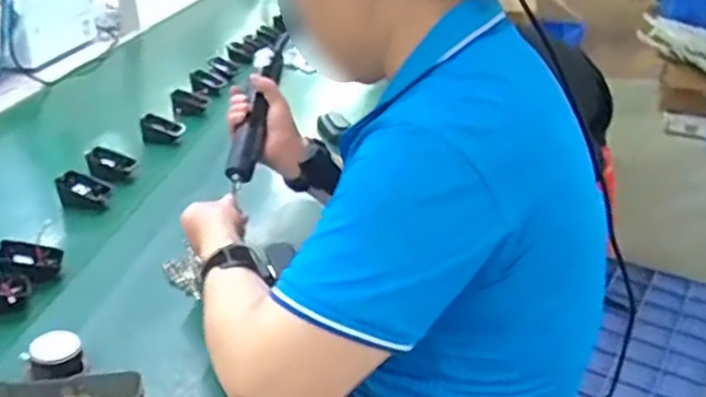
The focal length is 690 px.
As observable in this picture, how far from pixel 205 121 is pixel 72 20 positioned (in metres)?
0.636

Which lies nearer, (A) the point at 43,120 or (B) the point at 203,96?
(B) the point at 203,96

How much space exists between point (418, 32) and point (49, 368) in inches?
17.65

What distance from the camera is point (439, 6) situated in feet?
2.037

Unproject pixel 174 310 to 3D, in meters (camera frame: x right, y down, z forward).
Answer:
(-0.195, 0.123, 0.749)

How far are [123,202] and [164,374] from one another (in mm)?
393

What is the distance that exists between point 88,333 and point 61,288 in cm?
9.3

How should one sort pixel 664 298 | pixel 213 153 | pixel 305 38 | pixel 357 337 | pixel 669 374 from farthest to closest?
pixel 664 298 > pixel 669 374 > pixel 213 153 > pixel 305 38 > pixel 357 337

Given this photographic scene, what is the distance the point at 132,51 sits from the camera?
187.5cm

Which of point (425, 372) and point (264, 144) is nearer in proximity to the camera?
point (425, 372)

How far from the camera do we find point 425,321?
529 mm

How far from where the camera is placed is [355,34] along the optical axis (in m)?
0.651

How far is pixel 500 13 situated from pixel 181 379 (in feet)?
1.489

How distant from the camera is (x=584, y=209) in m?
0.638

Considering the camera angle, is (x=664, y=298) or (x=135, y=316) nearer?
(x=135, y=316)

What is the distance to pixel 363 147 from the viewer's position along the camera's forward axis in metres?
0.556

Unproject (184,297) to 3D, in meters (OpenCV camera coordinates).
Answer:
(-0.186, 0.110, 0.761)

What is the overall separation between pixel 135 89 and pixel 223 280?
1.410 meters

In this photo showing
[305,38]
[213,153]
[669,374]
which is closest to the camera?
[305,38]

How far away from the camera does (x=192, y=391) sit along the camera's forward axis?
2.062ft

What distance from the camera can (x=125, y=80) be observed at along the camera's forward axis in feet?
6.153

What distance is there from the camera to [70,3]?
1.611m

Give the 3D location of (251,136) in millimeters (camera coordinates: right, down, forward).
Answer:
(-125, -76, 848)
